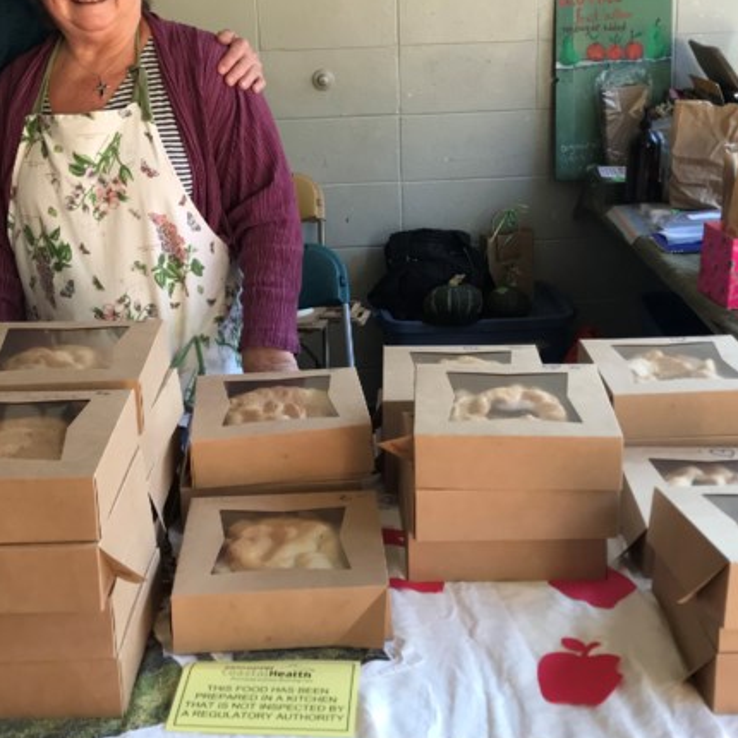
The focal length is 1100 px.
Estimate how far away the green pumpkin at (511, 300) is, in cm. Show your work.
Opposite edges: (485, 302), (533, 302)
Real span ≈ 14.5 cm
Span in pixels = 533 - 485 = 48 px
Distance from the camera = focal length · real span / span in pixels = 1100 · 14.5 / 48 = 332.3 cm
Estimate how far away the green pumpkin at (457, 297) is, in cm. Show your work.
Opposite edges: (423, 302), (484, 302)
Real span ≈ 18.1 cm
Span in pixels = 484 - 423 = 61 px
Distance from the camera = focal length · real span / span in pixels = 1100 · 18.1 / 61 = 326.4 cm
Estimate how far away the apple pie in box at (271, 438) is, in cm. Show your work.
Opposite edges: (189, 436), (372, 427)
Real span ≈ 23.0 cm
Span in pixels = √((372 - 189)² + (436 - 427)²) = 183 px
Distance from the camera = focal length · real span / span in pixels = 1100 · 23.0 / 183 = 138.3 cm
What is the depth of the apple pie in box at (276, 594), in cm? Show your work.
Opposite edges: (174, 575), (389, 575)
Real span ≈ 23.3 cm
Span in pixels = 389 - 174 = 215 px
Distance from the camera = focal length · real span / span in pixels = 1100 · 23.3 / 215 = 119.2 cm
